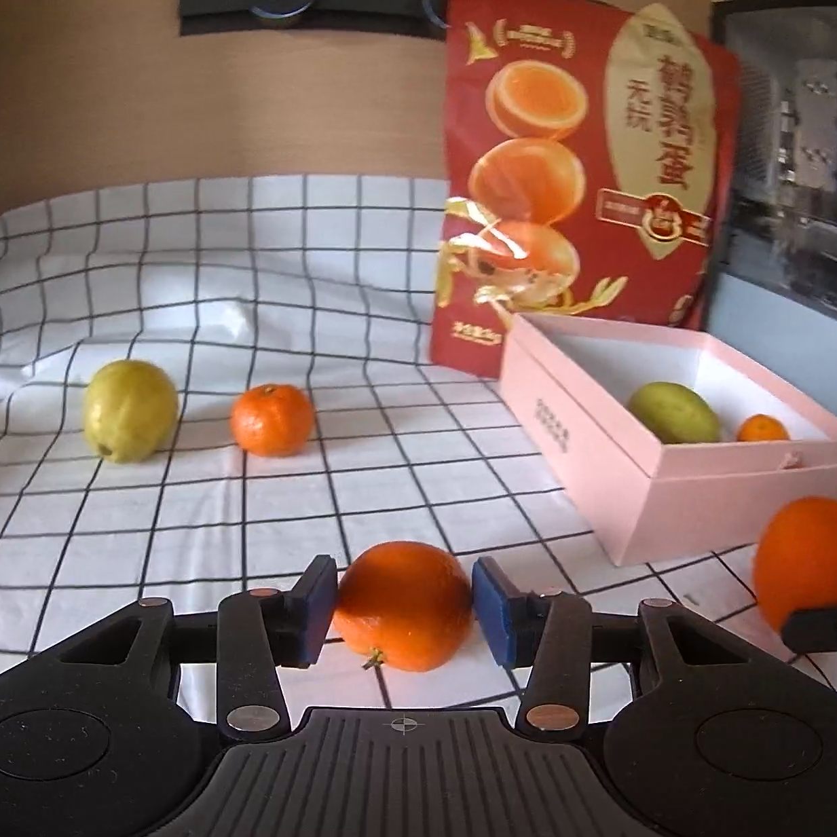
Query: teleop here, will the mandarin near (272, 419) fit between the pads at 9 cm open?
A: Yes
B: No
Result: A: Yes
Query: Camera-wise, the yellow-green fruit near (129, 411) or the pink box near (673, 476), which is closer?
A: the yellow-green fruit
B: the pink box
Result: B: the pink box
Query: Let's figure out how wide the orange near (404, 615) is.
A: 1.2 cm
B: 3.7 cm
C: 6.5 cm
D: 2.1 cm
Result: B: 3.7 cm
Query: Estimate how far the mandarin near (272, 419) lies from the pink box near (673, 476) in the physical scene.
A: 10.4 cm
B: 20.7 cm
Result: B: 20.7 cm
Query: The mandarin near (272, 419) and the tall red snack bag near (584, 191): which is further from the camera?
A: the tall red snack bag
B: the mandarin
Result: A: the tall red snack bag
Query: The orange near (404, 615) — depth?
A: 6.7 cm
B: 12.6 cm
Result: B: 12.6 cm
